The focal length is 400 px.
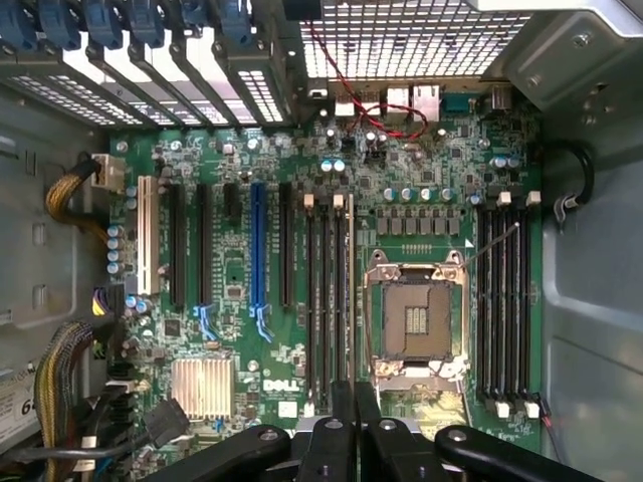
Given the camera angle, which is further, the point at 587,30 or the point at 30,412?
the point at 30,412

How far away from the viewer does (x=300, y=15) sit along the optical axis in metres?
0.164

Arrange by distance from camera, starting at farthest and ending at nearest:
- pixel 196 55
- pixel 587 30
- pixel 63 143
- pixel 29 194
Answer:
pixel 63 143, pixel 29 194, pixel 196 55, pixel 587 30

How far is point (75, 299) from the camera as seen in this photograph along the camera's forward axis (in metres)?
0.273

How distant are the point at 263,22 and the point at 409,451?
0.179 meters

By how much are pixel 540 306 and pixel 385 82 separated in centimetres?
19.4

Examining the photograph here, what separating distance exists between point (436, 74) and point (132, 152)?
0.226 meters

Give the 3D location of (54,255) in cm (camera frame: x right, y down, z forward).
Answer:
(-17.2, 0.6, 25.3)

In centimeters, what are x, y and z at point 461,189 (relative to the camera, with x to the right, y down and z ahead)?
(10.4, -4.2, 29.0)

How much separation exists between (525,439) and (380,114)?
259 mm

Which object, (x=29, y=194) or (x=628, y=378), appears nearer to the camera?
(x=628, y=378)

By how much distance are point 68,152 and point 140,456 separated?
0.744ft

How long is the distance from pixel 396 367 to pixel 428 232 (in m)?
0.101

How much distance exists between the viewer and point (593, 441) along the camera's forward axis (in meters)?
0.232

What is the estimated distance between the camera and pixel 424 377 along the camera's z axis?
28.3cm

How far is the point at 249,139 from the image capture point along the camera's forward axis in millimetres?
297

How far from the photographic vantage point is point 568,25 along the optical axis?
172 millimetres

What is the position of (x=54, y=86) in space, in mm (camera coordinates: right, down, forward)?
(-148, -88, 217)

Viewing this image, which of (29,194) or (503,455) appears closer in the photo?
(503,455)

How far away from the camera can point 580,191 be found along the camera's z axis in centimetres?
24.6

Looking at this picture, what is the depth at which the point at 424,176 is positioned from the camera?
0.291 m

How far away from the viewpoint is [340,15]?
0.601 ft

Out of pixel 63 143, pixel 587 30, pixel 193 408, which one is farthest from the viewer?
pixel 193 408
